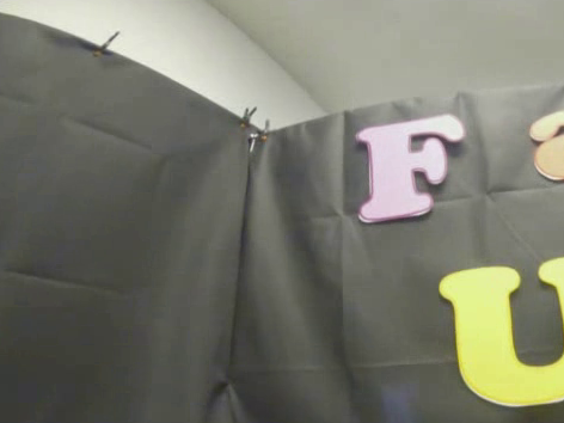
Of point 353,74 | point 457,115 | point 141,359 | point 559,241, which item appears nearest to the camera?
point 559,241

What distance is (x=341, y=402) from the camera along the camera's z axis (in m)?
0.698

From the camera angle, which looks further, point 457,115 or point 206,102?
point 206,102

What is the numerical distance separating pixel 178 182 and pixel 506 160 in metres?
0.840

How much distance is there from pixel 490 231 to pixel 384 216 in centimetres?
25.6

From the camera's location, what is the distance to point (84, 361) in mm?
641

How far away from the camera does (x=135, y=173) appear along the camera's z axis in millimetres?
925

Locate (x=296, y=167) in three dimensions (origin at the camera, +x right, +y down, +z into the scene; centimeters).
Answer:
(3.9, -14.9, 114.8)

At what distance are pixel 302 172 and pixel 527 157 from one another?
0.618 meters

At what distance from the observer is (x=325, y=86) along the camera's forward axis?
2943 mm

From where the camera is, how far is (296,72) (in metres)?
2.821

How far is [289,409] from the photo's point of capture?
749mm

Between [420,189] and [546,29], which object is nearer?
[420,189]

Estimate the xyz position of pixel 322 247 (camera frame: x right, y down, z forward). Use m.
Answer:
(0.099, 0.102, 0.936)

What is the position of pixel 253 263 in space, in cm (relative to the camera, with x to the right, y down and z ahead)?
(-7.7, 15.4, 102.0)

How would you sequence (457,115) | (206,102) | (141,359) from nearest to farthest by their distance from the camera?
(141,359) → (457,115) → (206,102)

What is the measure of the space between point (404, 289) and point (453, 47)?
88.54 inches

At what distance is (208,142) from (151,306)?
59.6 cm

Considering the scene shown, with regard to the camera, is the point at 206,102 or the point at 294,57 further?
the point at 294,57

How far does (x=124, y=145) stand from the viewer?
0.925 meters

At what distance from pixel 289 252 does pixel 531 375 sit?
26.24 inches

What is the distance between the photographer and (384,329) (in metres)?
0.737

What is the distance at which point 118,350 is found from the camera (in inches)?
27.80
